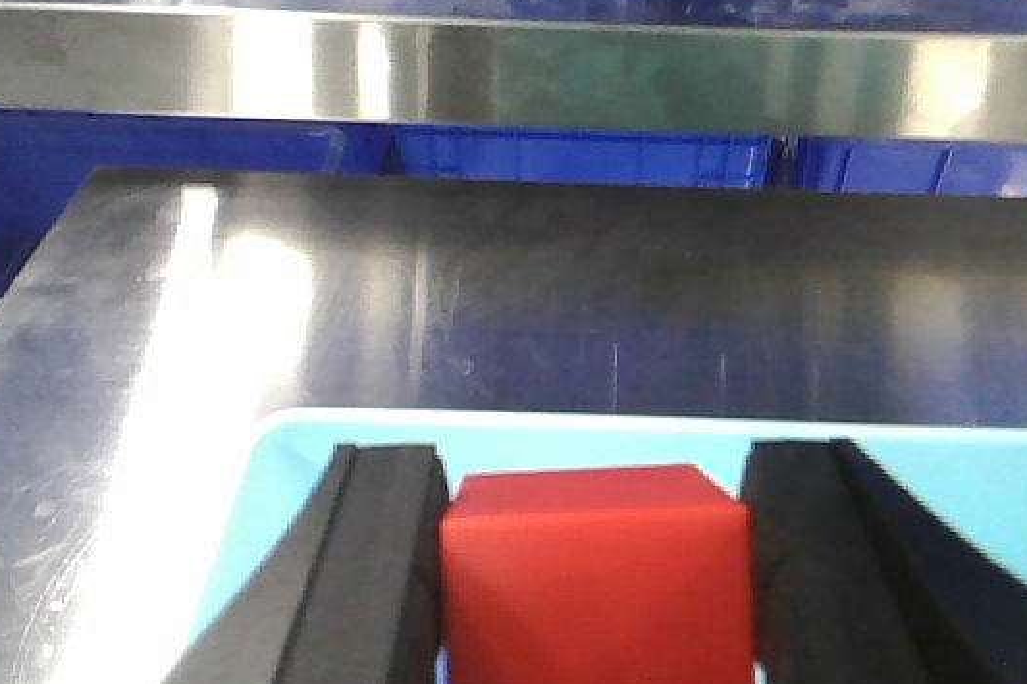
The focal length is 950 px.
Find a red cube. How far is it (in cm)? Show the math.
Pixel: (600, 588)
Endpoints: (446, 612), (750, 602)
Size in pixels = √((750 − 446)² + (612 − 602)²) = 304 px
Actual size ≈ 3.1 cm
Depth = focal length × actual size / size in pixels = 950 × 3.1 / 304 = 9.7 cm
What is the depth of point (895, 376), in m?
0.433
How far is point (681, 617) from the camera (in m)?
0.099
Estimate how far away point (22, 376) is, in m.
0.420
